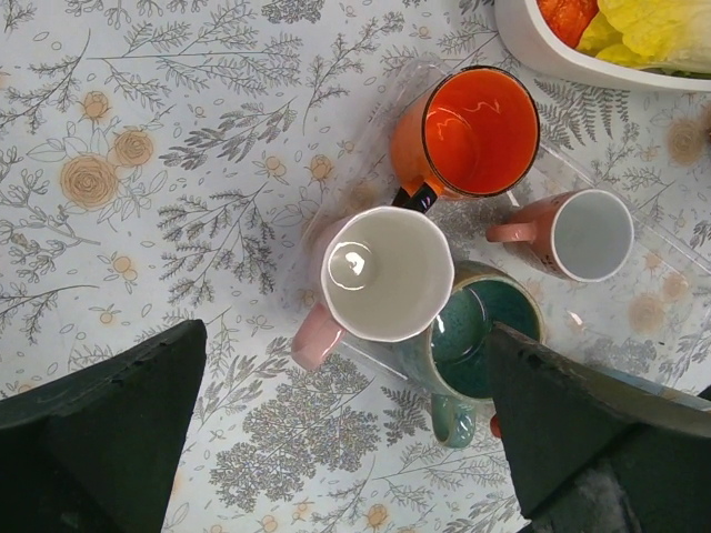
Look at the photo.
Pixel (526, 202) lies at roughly 0.433 metres from the camera.
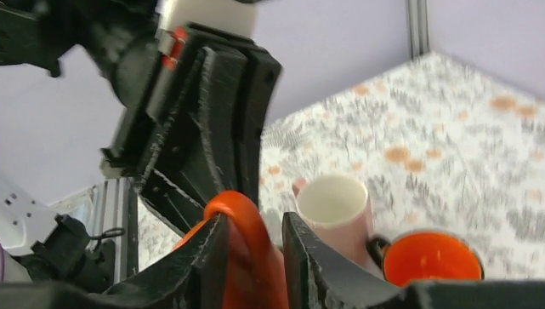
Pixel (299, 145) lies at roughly 0.709 metres from the camera.
